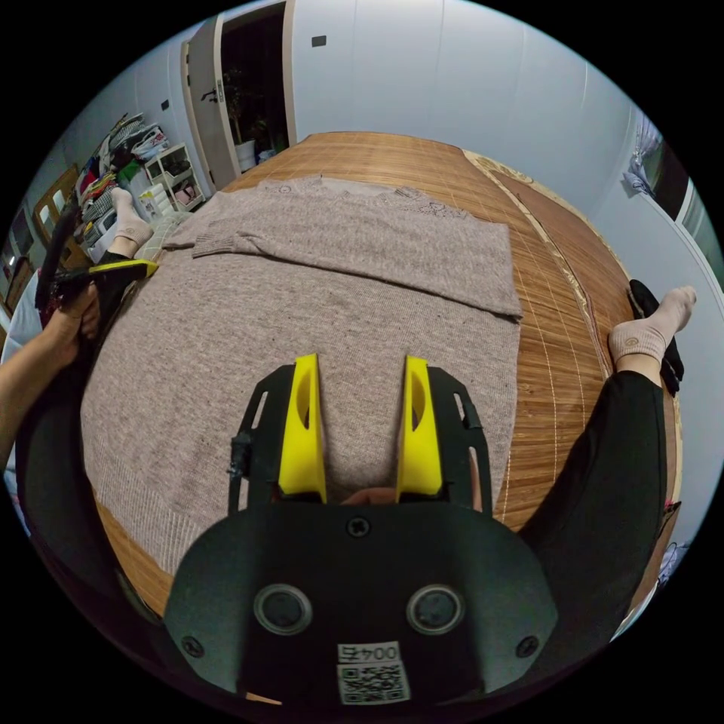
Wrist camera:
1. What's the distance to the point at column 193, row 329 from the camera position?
17.3 cm from the camera.
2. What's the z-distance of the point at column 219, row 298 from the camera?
It's roughly 19.0 cm from the lens.
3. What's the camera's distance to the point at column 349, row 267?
20.6 cm or so.
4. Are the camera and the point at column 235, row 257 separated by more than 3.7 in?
yes
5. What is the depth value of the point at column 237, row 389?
It's roughly 15.2 cm from the lens.
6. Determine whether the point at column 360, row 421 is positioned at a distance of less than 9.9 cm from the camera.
no
